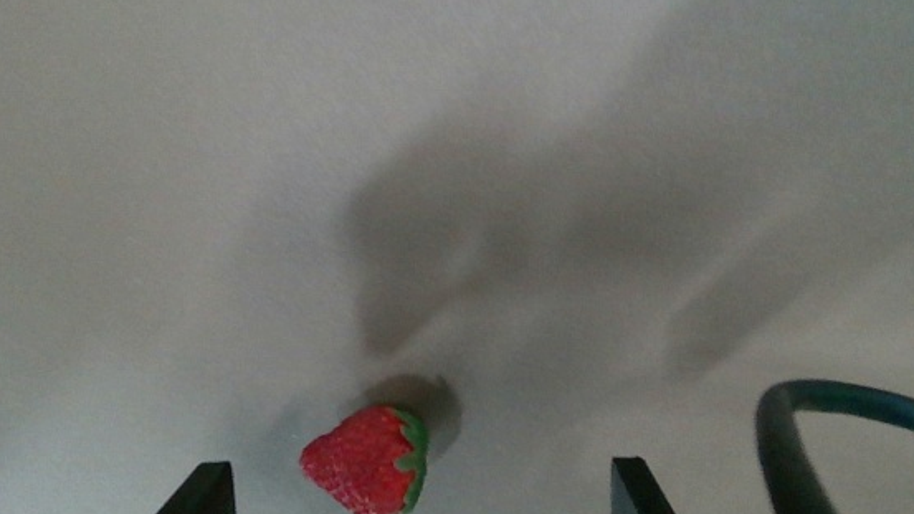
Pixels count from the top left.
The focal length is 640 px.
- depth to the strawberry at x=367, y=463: 180mm
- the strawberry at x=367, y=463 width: 31mm
